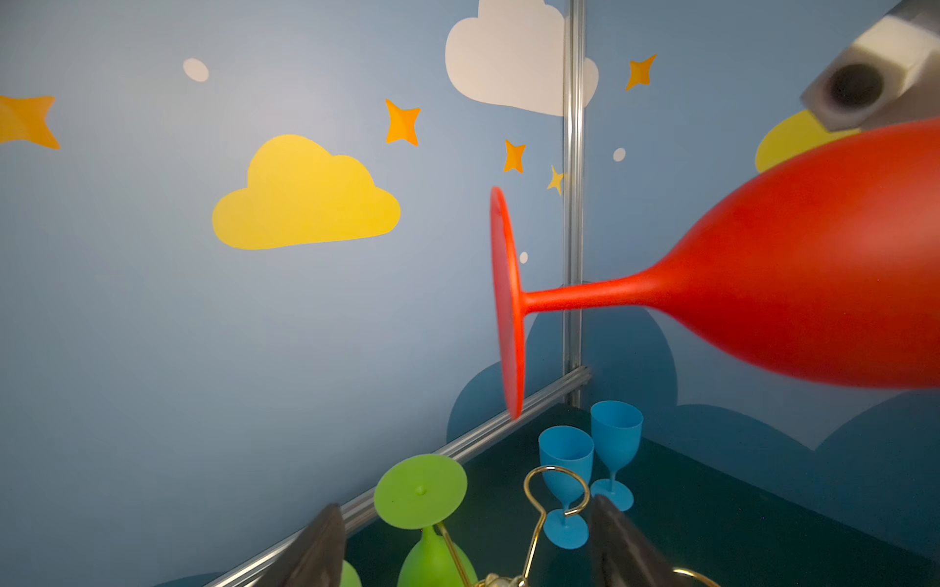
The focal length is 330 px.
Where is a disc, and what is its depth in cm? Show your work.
Position in the image: (422, 487)
Opposite edges: (378, 515), (463, 468)
Size in pixels = sqrt((463 - 378)^2 + (515 - 468)^2) = 97 px
Actual size: about 7.4 cm
Depth = focal length * actual size / size in pixels = 330 * 7.4 / 97 = 25.2 cm
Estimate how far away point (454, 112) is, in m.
0.569
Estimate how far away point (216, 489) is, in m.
0.449
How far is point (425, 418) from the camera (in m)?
0.661
